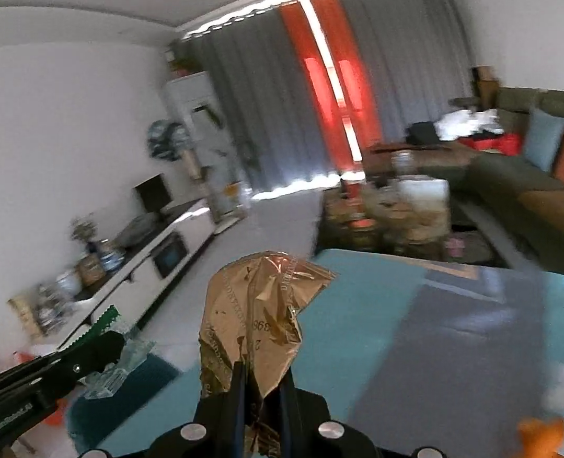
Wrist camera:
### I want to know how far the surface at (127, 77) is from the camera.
The depth is 2.84 meters.

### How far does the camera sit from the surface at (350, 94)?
The depth is 3.45 meters.

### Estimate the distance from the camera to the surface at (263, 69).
Its depth is about 3.53 meters.

